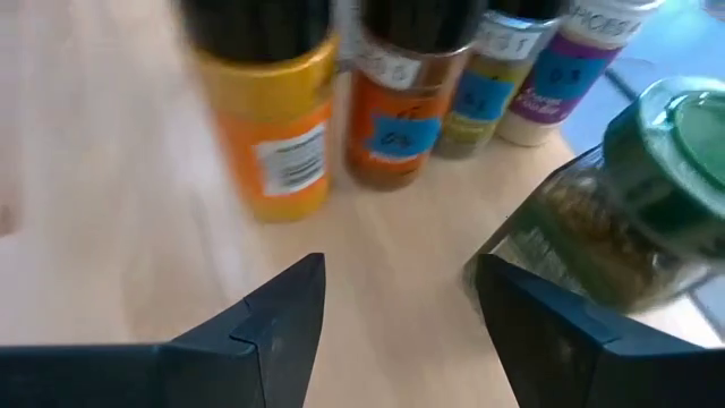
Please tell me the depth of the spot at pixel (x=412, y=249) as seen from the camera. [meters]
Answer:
0.174 m
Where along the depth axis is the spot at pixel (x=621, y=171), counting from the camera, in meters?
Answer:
0.080 m
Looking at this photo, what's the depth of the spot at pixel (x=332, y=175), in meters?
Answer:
0.189 m
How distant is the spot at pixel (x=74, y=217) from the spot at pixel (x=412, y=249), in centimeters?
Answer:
19.4 cm
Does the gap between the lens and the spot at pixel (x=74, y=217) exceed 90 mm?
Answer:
yes
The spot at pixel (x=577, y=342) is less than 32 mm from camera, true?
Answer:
no
